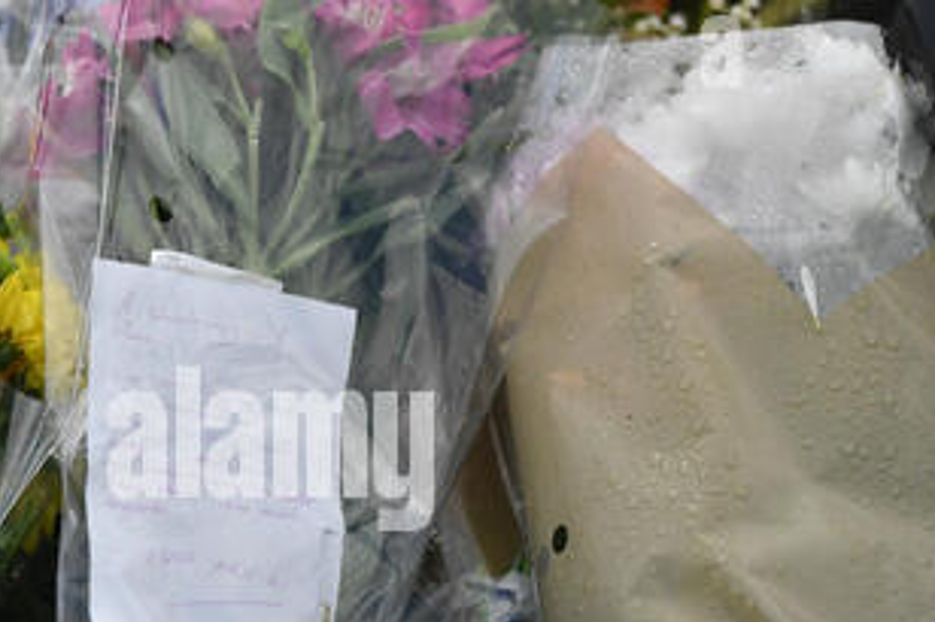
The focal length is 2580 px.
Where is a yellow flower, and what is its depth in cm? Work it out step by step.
Location: (31, 323)
Edges: (7, 280), (68, 386)
Apparent size = √((68 − 7)² + (386 − 280)²) = 122 px
Real size ≈ 6.0 cm
Depth = focal length × real size ÷ apparent size = 2580 × 6.0 ÷ 122 = 126.9 cm
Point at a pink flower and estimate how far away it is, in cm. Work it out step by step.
Location: (71, 107)
Edges: (37, 174), (92, 37)
Apparent size = √((92 − 37)² + (174 − 37)²) = 148 px
Real size ≈ 7.0 cm
Depth = focal length × real size ÷ apparent size = 2580 × 7.0 ÷ 148 = 122.0 cm
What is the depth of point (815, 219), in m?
1.204
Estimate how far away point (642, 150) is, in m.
1.217
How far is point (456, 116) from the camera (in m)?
1.229
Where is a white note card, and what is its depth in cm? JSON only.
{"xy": [210, 480], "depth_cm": 117.7}
